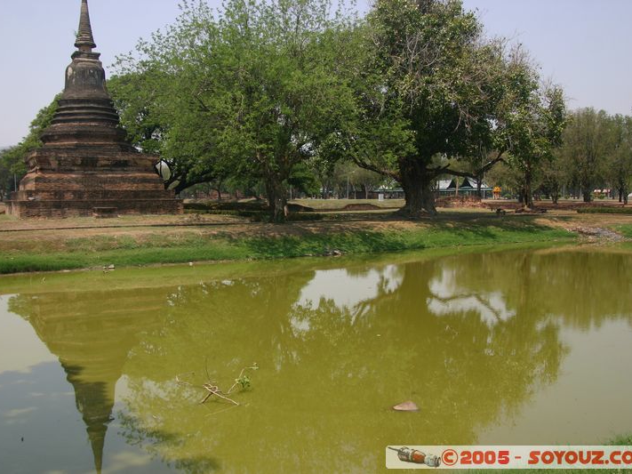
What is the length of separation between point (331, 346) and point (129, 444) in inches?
188

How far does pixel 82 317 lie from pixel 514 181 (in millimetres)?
44427

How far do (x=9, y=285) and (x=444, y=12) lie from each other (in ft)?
80.2

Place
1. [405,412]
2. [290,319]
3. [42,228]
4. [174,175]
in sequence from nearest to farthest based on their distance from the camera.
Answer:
[405,412]
[290,319]
[42,228]
[174,175]

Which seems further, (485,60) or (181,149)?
(485,60)

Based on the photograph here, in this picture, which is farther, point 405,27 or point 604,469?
point 405,27

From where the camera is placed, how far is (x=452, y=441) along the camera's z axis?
693cm

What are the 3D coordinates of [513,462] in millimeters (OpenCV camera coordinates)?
(2074, 2375, 6230)

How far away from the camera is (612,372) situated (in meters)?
9.23

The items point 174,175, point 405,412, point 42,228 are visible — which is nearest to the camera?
point 405,412

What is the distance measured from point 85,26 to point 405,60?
1702 cm

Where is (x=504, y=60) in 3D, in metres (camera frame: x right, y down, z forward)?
(10.04, -9.38, 31.56)

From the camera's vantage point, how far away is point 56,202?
27.1 m

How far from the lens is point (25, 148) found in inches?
1680

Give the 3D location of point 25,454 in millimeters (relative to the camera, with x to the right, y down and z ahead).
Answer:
(-3253, 2437, 6499)

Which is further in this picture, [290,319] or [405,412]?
[290,319]

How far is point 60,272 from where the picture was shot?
19120 mm

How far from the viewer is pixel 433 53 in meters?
29.4

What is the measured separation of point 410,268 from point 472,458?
48.5 feet

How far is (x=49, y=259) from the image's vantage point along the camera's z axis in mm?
19513

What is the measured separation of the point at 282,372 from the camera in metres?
9.33

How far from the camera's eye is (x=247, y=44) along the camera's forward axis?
78.4 feet

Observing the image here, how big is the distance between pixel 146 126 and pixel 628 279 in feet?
88.9
